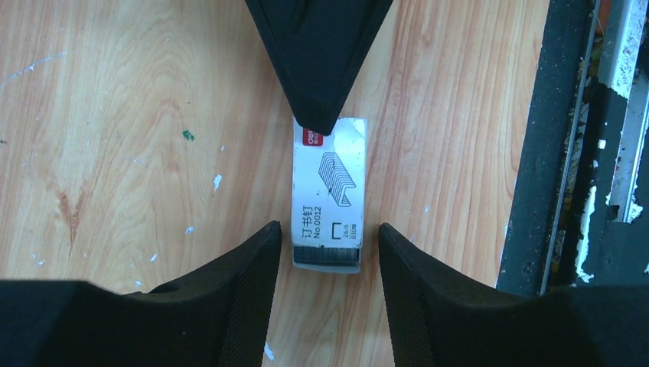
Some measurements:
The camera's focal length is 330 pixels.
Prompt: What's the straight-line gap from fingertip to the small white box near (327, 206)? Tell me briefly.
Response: The distance from the fingertips to the small white box near (327, 206) is 0.6 in.

